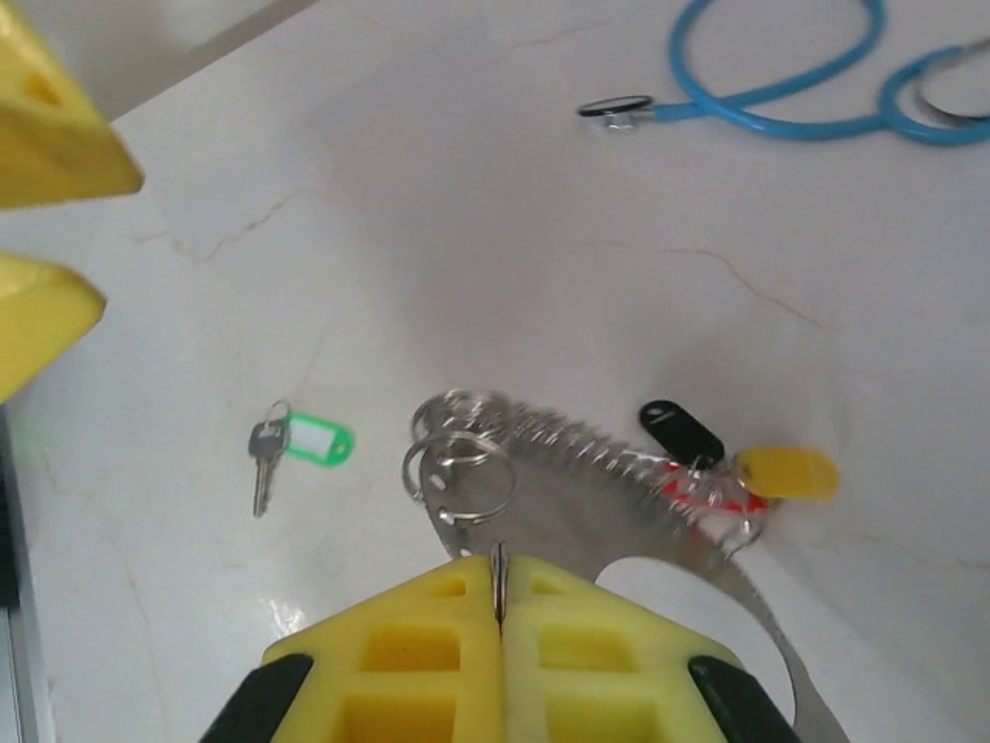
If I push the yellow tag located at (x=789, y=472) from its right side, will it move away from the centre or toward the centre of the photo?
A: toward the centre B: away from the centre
A
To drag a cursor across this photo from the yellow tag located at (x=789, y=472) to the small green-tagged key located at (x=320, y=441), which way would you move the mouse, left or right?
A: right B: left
B
